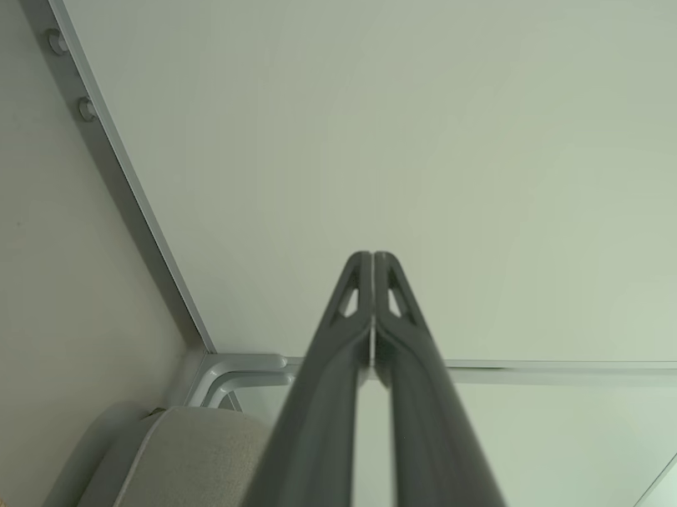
Q: Quick one: depth of the spot at pixel (452, 173)?
A: 594 millimeters
Q: What's the distance between the spot at pixel (452, 173) and the spot at pixel (447, 133)?
A: 64 millimeters
Q: What's the z-distance of the spot at pixel (447, 133) from the camera?
A: 557 millimeters
Q: Estimate depth: the spot at pixel (575, 140).
A: 531 millimeters
Q: How far away does the spot at pixel (15, 504) sit from the point where this was shot?
A: 548 millimeters
